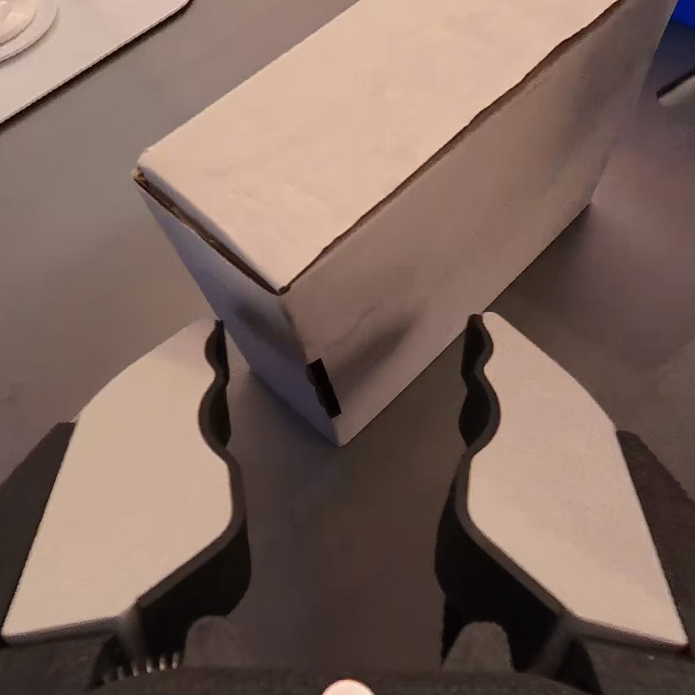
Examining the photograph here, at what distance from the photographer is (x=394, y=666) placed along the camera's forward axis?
0.517ft

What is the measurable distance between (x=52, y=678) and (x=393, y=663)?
12.8cm

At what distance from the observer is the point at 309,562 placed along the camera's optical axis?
17.4 cm

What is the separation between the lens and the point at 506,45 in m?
0.120

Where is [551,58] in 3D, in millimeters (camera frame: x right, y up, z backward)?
(47, 67, -119)

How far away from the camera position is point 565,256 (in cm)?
21.6

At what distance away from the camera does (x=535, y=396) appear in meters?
0.098

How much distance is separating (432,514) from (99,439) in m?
0.122

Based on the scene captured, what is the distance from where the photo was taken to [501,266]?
0.605ft

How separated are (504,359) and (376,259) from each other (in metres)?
0.035

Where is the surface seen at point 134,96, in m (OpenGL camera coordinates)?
(-0.119, 0.141, -0.293)

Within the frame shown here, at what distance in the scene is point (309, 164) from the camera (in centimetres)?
10.9

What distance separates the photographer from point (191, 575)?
0.215 ft

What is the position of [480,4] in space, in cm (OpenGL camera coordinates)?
(3.3, 8.4, -12.7)

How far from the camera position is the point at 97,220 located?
25.4 centimetres
